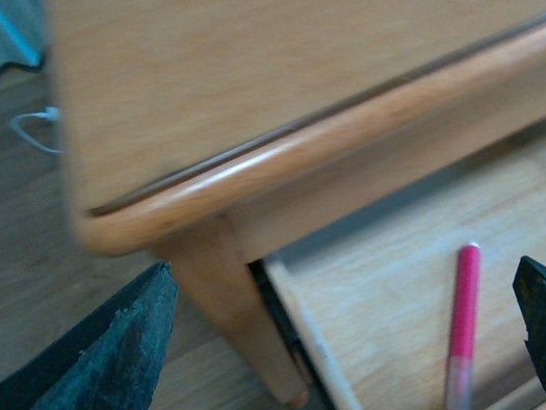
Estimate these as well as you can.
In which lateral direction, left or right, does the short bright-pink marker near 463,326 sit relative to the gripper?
right
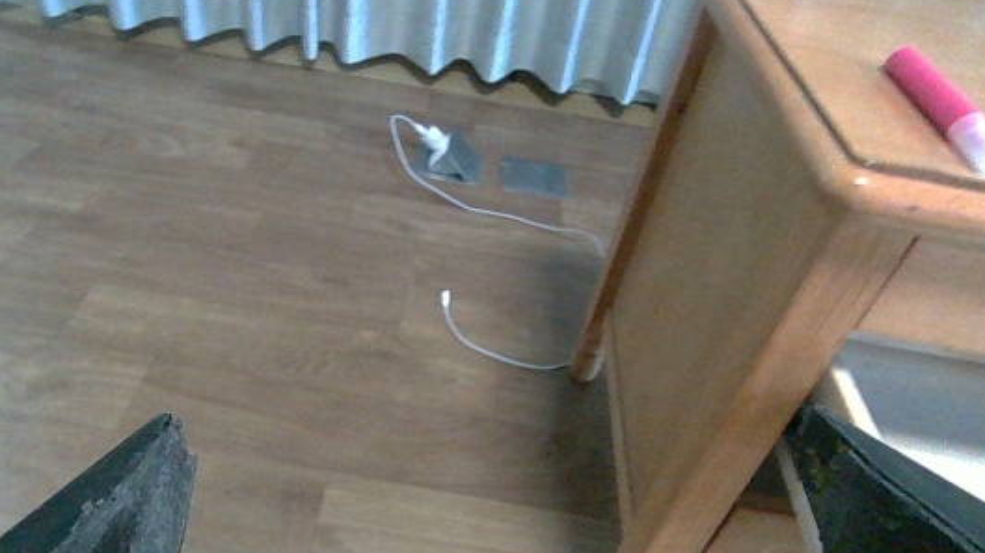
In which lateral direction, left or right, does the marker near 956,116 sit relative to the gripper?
right
